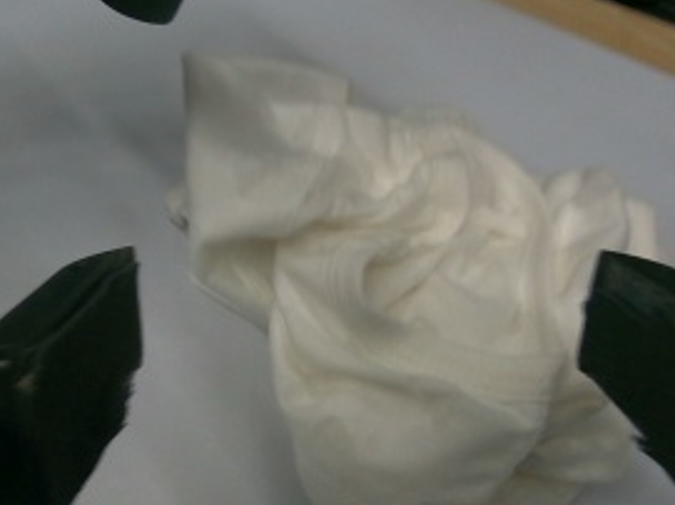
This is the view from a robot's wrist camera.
The depth of the cloth near 402,299 is 0.160 meters.
In this image, the depth of the spot at pixel 108,13 is roughly 0.352 meters.
The actual distance between the spot at pixel 61,220 and the cloth near 402,299 is close to 0.161 meters.
The distance separating the spot at pixel 120,95 and the spot at pixel 666,46 is roughly 0.350 meters.
The spot at pixel 178,356 appears at a camera distance of 0.191 meters.
